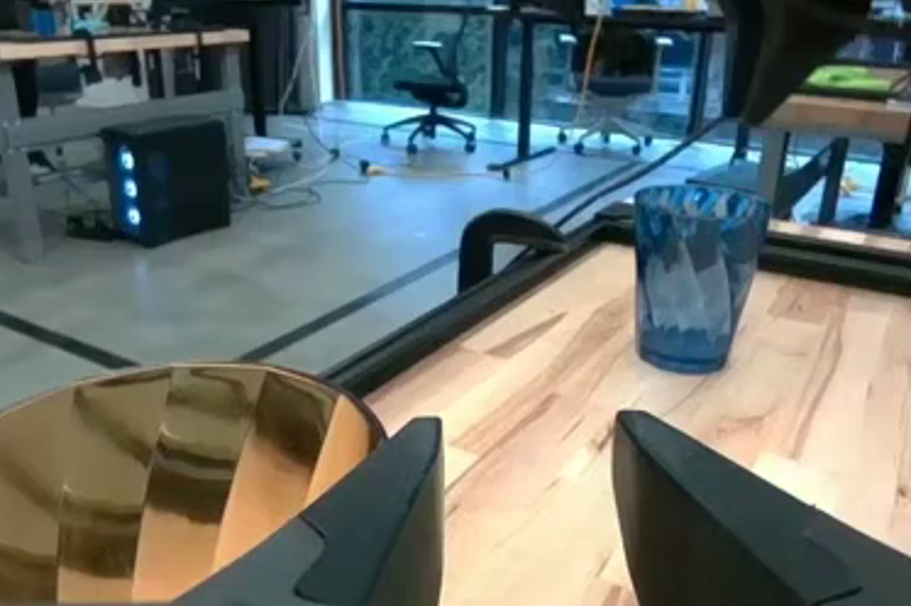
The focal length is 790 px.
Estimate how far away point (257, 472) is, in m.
0.191
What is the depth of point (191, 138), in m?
3.377
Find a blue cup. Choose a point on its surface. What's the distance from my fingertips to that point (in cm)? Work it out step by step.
Where the fingertips would meet: at (525, 447), depth ≈ 11.0 cm
Blue cup: at (702, 226), depth ≈ 49.7 cm
Ahead = object depth - fingertip depth = 49.7 - 11.0 = 38.7 cm
Right of the fingertips ≈ 14.7 cm
Down from the fingertips ≈ -7.2 cm
Total distance = √(ahead² + right² + down²) = √(38.7² + 14.7² + (-7.2)²) = 42.0 cm
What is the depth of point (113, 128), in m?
3.265
